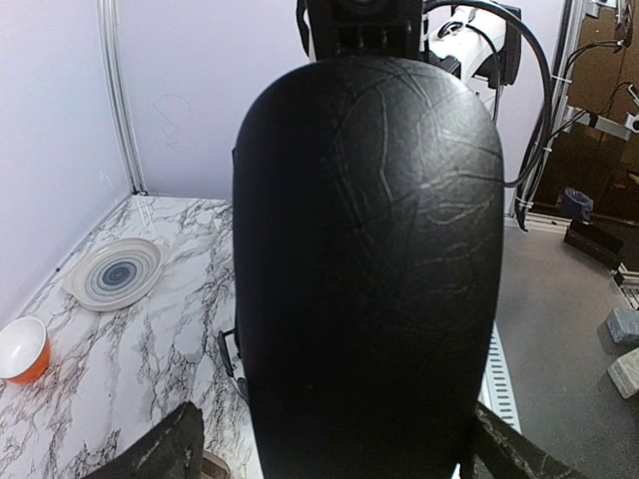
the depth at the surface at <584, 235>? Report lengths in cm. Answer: ~66 centimetres
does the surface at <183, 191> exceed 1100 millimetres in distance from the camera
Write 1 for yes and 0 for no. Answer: 0
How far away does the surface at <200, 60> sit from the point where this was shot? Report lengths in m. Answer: ~0.64 metres
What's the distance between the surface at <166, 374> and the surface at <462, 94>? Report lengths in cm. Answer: ~47 centimetres
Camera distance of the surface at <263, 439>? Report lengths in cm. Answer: ~8 centimetres
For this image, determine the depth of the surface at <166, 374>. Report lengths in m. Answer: ~0.41 metres
